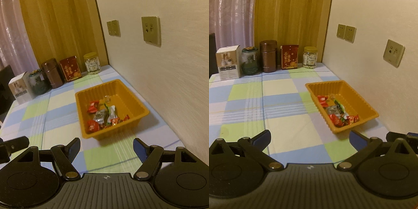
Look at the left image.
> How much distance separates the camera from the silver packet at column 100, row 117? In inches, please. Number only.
16.5
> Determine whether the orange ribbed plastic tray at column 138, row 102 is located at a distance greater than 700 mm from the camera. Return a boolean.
false
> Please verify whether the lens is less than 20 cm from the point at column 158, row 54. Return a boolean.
false
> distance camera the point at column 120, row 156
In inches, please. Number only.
12.6
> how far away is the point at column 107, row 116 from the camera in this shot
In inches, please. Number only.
17.1
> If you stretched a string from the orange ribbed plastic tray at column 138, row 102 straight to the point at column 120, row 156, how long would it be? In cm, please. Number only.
18.5
